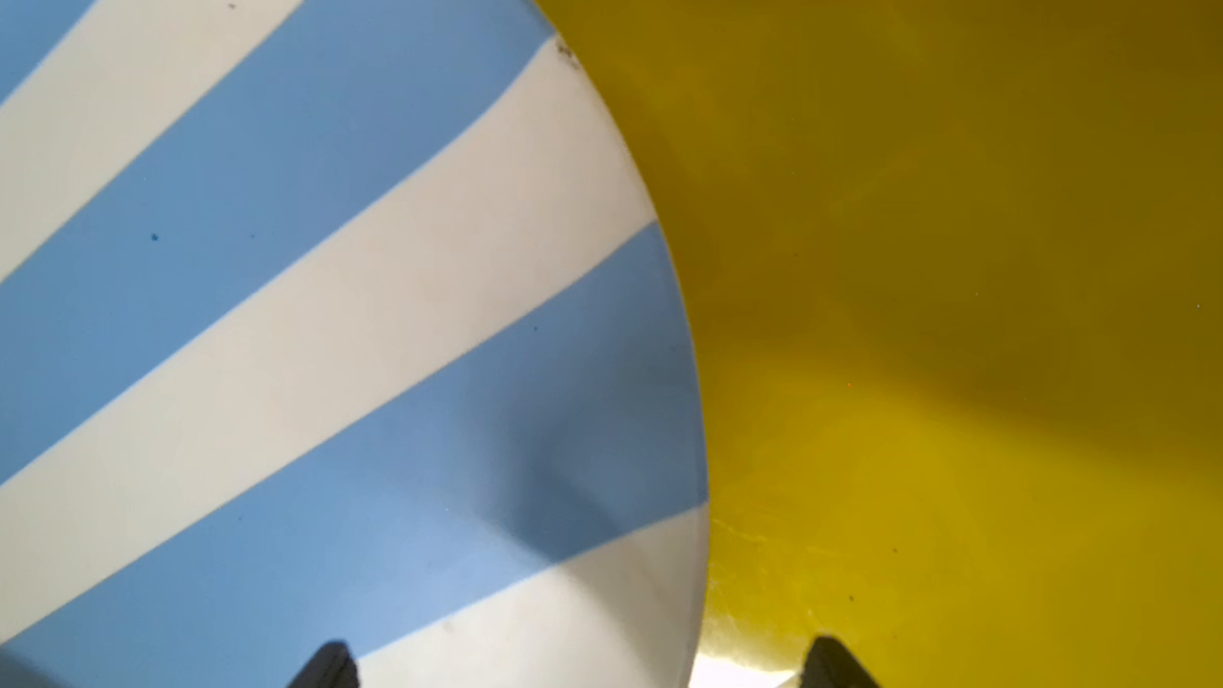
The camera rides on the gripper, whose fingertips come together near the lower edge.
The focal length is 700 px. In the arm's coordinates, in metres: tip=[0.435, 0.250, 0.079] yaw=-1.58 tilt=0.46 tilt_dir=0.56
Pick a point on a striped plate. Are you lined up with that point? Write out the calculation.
Striped plate: at (244, 352)
Going straight down, the gripper lands at: (611, 580)
Error right in the picture ≈ -0.071 m
Error up in the picture ≈ 0.034 m
Picture right, in the arm's axes = (cos(yaw), sin(yaw)) = (cos(-1.58), sin(-1.58)) = (-0.009, -1.000)
Picture up, in the arm's axes = (-sin(yaw), cos(yaw)) = (1.000, -0.009)
Move = error right × picture right + error up × picture up = -0.071 × (-0.009, -1.000) + 0.034 × (1.000, -0.009) = (0.035, 0.071) m
Target = tip + move = (0.435, 0.250) + (0.035, 0.071) = (0.470, 0.321) m
Distance to move = √(0.035² + 0.071²) = 0.079 m
Lined up (within 0.02 m)? 0.079 ≥ 0.02, so no
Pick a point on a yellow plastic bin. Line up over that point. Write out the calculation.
Yellow plastic bin: at (1089, 2)
Going straight down, the gripper lands at: (611, 580)
Error right in the picture ≈ 0.079 m
Error up in the picture ≈ 0.094 m
Picture right, in the arm's axes = (cos(yaw), sin(yaw)) = (cos(-1.58), sin(-1.58)) = (-0.009, -1.000)
Picture up, in the arm's axes = (-sin(yaw), cos(yaw)) = (1.000, -0.009)
Move = error right × picture right + error up × picture up = 0.079 × (-0.009, -1.000) + 0.094 × (1.000, -0.009) = (0.093, -0.080) m
Target = tip + move = (0.435, 0.250) + (0.093, -0.080) = (0.528, 0.170) m
Distance to move = √(0.093² + (-0.080)²) = 0.123 m
Already lined up (within 0.02 m)? 0.123 ≥ 0.02, so no
